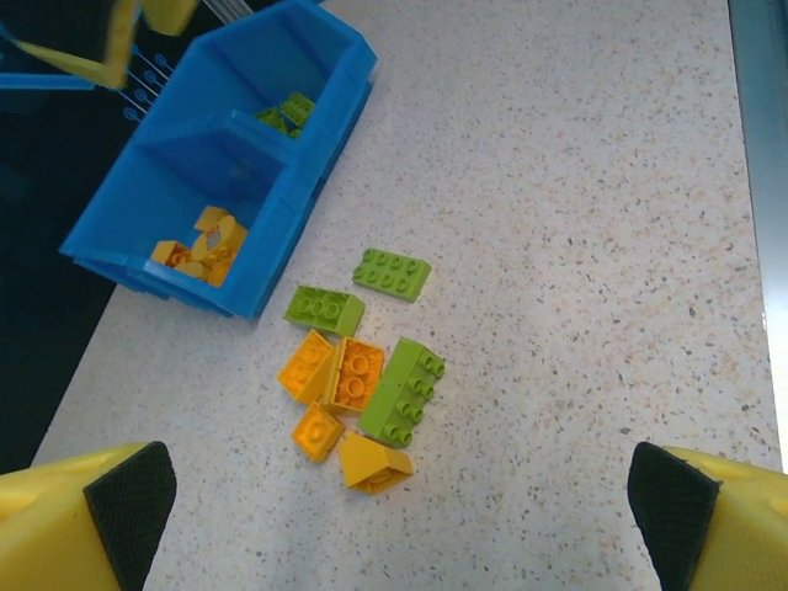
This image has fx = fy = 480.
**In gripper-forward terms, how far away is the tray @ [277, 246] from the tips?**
33.7 cm

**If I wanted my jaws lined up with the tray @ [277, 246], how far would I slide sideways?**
left: 11.3 cm

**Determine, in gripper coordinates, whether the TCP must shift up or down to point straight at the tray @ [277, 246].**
down

